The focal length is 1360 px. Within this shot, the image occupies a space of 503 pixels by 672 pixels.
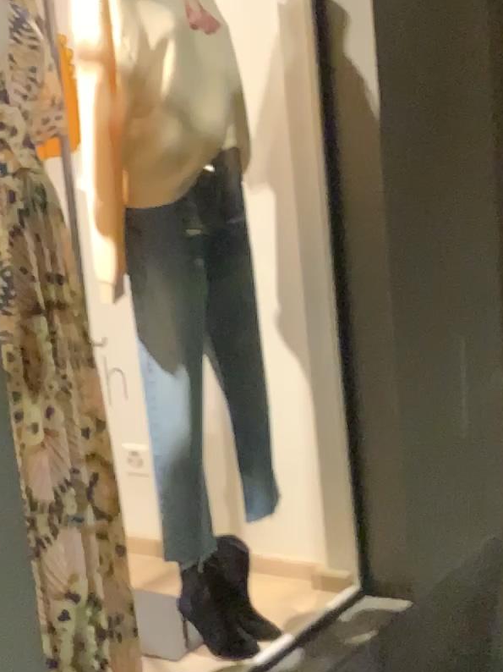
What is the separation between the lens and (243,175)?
3.23 m

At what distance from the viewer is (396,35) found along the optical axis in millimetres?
3151

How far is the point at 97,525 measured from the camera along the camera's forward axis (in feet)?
8.74

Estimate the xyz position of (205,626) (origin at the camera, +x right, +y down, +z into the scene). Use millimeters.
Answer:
(-104, 658, 3075)

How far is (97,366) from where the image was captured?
9.03 ft

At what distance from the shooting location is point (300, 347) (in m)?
3.35

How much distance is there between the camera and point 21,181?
2.54m

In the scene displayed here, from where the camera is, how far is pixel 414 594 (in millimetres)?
3363

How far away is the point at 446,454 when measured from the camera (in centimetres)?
342

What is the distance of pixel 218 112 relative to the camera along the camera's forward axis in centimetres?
285
